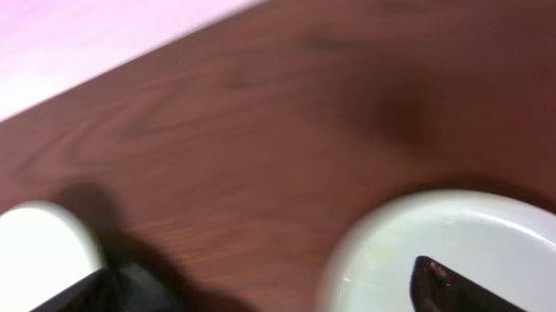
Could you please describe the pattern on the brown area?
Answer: It has a blurry, dark wood-grain pattern.
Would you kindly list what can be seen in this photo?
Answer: Two rounded white objects, dark gripper parts, a brown surface and a pale pinkish area
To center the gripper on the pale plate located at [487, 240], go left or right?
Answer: right
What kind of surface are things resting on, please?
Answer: A brown, wood-look surface
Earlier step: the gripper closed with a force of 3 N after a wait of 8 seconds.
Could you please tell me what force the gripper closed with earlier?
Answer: 3 N
